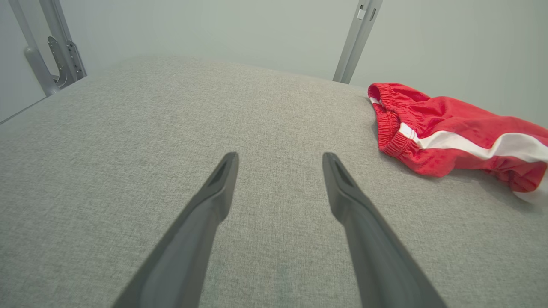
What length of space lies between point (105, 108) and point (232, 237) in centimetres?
23.2

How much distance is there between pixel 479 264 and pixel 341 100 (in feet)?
0.89

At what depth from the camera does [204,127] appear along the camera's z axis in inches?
9.77

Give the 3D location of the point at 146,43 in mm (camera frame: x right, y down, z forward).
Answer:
(-455, -372, 729)

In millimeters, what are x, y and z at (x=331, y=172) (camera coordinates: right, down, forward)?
(25, 11, 91)

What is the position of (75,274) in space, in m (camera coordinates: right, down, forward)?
(-0.135, 0.086, 0.133)

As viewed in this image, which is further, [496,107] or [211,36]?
[496,107]

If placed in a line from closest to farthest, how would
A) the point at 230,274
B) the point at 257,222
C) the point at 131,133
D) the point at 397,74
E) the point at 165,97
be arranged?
the point at 230,274
the point at 257,222
the point at 131,133
the point at 165,97
the point at 397,74

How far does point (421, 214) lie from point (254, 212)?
0.541 feet

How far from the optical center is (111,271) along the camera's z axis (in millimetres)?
138

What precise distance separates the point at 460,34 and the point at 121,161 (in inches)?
38.12

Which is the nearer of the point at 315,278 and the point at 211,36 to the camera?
the point at 315,278

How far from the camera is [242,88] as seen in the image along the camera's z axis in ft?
1.10

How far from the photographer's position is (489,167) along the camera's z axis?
0.24m

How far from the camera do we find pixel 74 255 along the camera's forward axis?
140 millimetres

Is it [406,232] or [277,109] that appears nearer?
[406,232]

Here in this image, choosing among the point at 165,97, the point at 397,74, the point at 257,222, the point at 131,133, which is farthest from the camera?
the point at 397,74

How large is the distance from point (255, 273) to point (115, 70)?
390 mm

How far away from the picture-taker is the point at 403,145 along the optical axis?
0.23 meters

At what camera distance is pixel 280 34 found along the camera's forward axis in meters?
0.69

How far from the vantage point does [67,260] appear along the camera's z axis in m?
0.14

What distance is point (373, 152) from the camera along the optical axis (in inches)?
10.26

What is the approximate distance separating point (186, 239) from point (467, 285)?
23.2 centimetres
